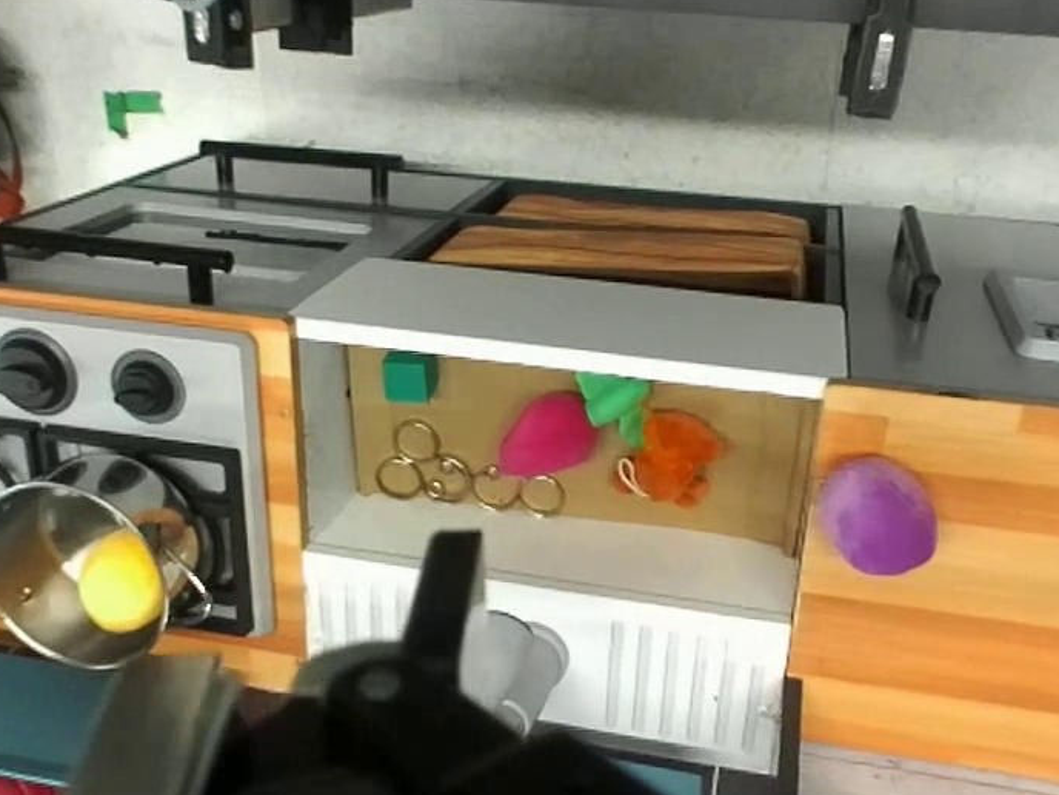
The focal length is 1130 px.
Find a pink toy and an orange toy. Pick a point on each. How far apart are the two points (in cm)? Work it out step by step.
Pink toy: pixel (550, 441), depth ≈ 76.1 cm
Orange toy: pixel (679, 441), depth ≈ 74.7 cm
Difference in the image plane ≈ 8.6 cm
Depth difference = 76.1 - 74.7 = 1.4 cm
Total distance = √(difference in the image plane² + depth difference²) = √(8.6² + 1.4²) = 8.7 cm
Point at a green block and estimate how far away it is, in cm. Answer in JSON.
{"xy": [405, 367], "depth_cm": 77.6}
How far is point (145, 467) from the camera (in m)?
0.74
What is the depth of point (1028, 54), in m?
1.08
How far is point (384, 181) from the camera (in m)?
1.09
